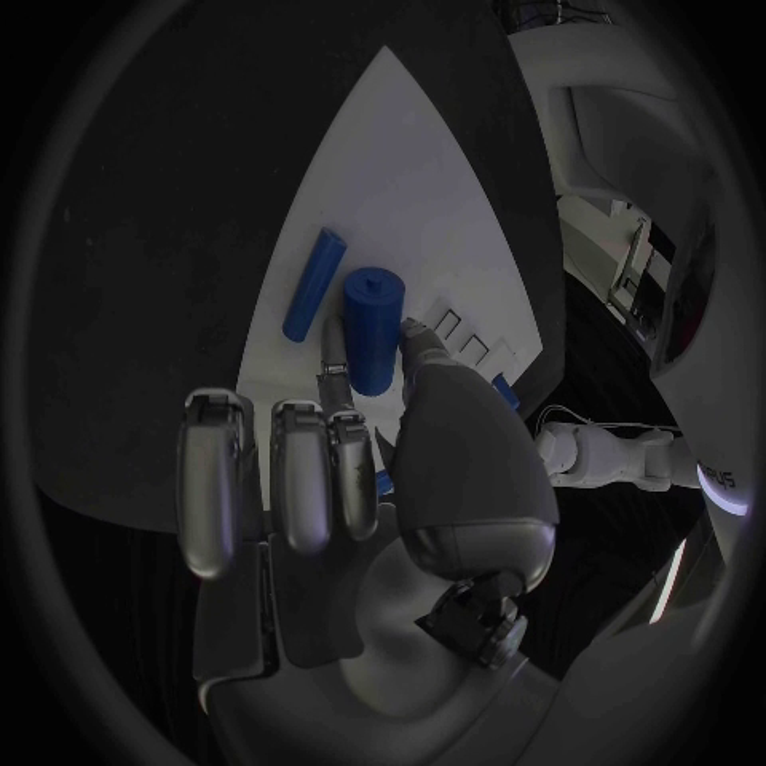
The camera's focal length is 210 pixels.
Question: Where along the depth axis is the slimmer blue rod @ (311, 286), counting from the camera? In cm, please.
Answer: ~10.1 centimeters

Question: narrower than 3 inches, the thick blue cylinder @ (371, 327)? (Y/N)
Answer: Y

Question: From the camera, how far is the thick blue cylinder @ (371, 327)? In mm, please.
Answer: ~109 millimeters

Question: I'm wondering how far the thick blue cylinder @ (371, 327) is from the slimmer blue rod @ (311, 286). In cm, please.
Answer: ~3.5 centimeters

